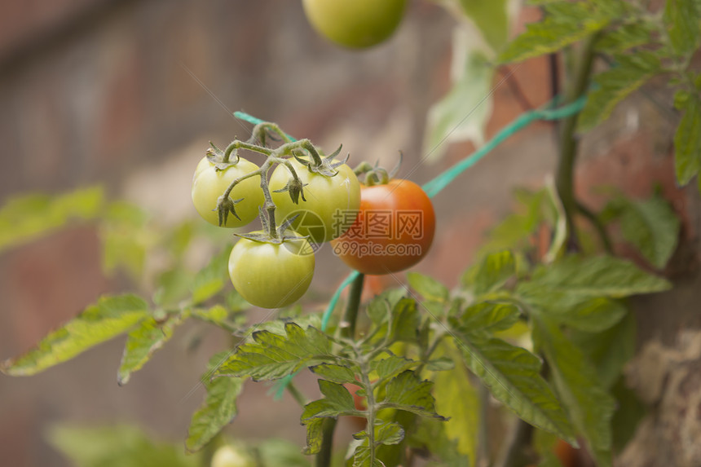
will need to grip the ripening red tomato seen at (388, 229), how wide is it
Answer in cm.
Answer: Approximately 5 cm.
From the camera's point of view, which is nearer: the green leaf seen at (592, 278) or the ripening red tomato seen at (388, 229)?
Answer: The ripening red tomato is the nearer one.
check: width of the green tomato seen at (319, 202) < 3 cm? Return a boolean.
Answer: false
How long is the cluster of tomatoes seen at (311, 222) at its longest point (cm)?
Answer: I'd guess 11 cm.
